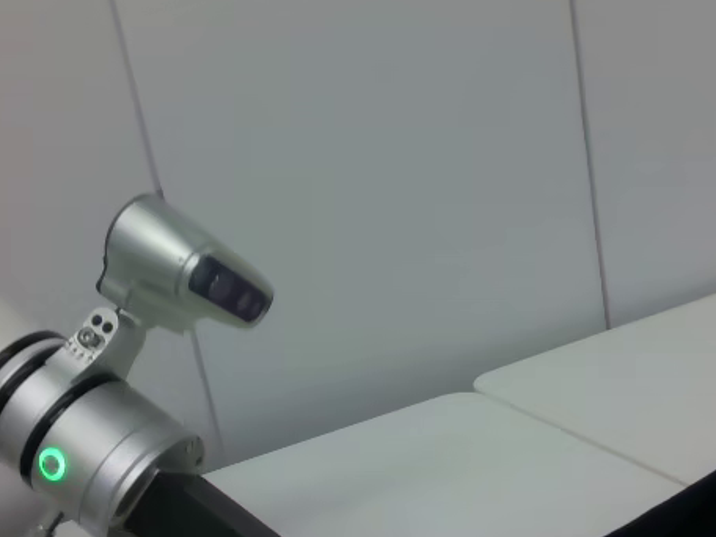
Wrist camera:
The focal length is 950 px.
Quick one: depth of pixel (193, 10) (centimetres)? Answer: around 73.0 cm
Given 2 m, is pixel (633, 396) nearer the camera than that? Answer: yes
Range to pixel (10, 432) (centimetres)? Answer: around 40.9 cm
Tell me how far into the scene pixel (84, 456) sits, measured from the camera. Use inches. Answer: around 15.8 in
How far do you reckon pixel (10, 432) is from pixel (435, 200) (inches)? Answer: around 19.4 in
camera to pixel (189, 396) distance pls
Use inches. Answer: around 30.9 in
